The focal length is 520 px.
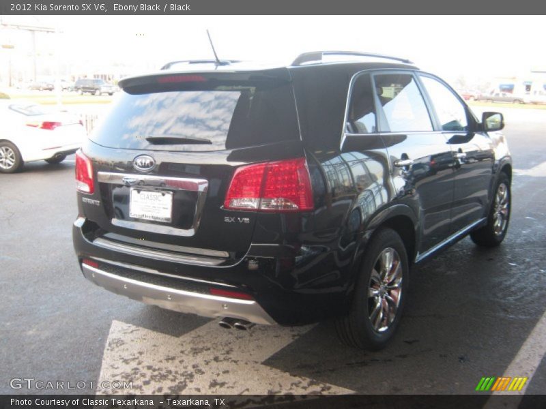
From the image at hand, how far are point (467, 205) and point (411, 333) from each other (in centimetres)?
146

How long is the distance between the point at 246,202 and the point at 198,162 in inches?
13.8

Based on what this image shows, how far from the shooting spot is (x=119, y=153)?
308cm

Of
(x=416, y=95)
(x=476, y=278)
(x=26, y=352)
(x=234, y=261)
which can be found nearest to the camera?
(x=234, y=261)

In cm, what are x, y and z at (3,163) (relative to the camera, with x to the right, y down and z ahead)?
(-544, -83, 1043)

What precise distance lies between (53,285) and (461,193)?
11.7 feet

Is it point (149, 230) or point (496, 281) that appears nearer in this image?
point (149, 230)

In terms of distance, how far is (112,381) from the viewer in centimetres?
302

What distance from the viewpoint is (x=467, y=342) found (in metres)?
3.47

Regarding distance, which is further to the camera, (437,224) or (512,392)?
(437,224)

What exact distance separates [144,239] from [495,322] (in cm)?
258

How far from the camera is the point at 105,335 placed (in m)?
3.56

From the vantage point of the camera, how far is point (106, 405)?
9.17 feet

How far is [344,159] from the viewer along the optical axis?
289 centimetres

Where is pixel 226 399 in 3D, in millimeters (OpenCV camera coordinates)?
(-255, 1084, 2861)

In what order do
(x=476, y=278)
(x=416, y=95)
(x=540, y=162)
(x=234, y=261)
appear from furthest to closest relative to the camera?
(x=540, y=162), (x=476, y=278), (x=416, y=95), (x=234, y=261)

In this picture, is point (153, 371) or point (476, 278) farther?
point (476, 278)

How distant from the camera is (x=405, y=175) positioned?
340cm

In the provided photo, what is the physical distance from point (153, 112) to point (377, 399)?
210 cm

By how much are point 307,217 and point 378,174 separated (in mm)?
708

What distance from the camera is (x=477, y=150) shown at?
4.61 meters

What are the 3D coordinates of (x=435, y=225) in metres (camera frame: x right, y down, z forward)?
(1.24, 0.16, 3.94)

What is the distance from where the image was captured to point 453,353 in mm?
3326
